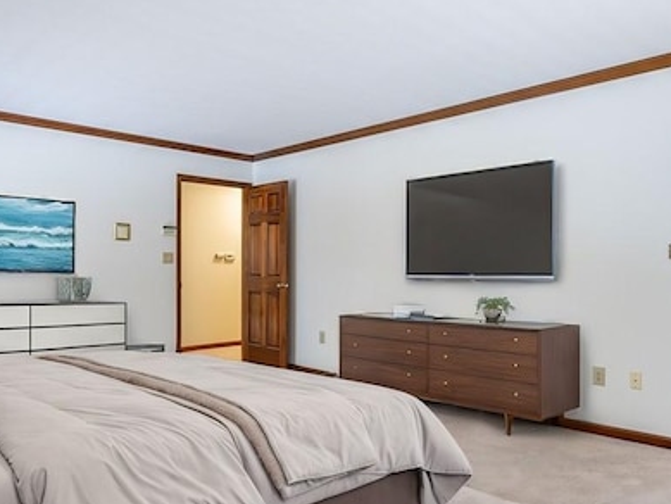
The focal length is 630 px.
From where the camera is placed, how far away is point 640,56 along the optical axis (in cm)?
375

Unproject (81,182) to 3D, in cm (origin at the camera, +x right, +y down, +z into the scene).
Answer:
(-225, -61, 581)

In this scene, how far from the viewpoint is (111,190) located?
19.7 ft

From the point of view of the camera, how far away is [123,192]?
6077mm

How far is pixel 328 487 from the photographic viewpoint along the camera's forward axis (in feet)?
6.90

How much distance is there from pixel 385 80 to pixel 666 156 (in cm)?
188

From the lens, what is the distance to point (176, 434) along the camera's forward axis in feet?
6.01

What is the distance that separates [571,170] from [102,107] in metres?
3.62

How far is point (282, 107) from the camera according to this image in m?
5.10

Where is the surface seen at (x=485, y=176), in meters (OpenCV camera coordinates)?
(1.13, -0.56, 4.67)

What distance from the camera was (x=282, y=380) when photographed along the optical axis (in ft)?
8.67

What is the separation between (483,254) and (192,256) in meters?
4.76

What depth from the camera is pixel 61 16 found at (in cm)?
338

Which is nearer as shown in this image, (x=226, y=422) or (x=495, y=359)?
(x=226, y=422)

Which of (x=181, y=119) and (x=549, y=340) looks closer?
(x=549, y=340)

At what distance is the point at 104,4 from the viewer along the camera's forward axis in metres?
3.22

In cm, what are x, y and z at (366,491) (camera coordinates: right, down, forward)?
(12, 88, 225)

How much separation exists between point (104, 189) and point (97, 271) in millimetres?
764

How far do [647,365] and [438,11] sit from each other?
8.04 ft

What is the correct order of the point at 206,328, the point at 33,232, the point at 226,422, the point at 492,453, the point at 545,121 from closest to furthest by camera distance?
the point at 226,422 → the point at 492,453 → the point at 545,121 → the point at 33,232 → the point at 206,328

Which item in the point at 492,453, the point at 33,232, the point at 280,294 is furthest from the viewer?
the point at 280,294

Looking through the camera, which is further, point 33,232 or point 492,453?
point 33,232

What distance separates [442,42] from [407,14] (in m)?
0.44
